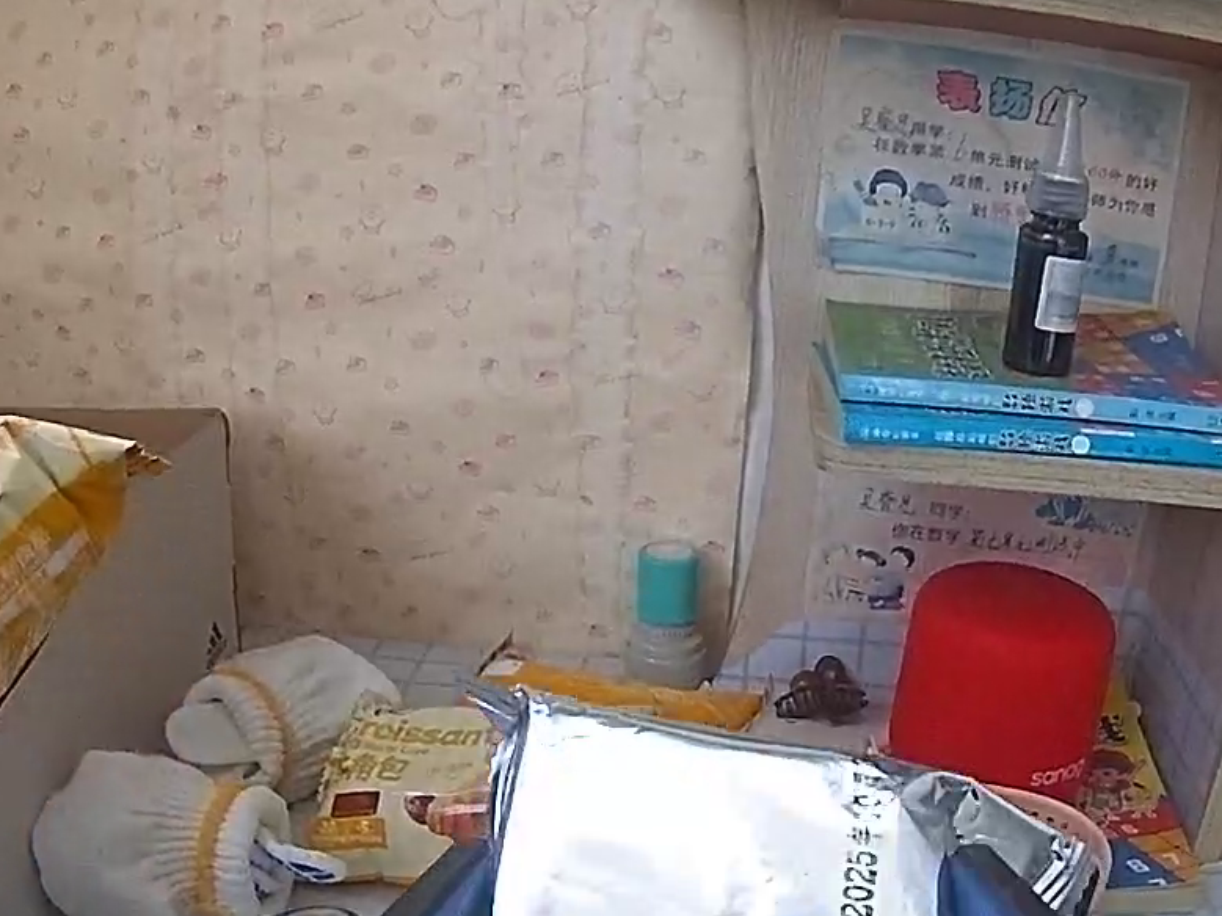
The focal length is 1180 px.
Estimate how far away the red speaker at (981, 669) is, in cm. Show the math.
Physical size ~ 7.4 cm
Edges: (903, 652), (1102, 696)
Apparent size = sqrt((1102 - 903)**2 + (696 - 652)**2) = 204 px
Distance = focal length * physical size / apparent size = 1180 * 7.4 / 204 = 42.8 cm
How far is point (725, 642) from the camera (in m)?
0.532
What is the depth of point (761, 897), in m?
0.130
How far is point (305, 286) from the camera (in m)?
0.482
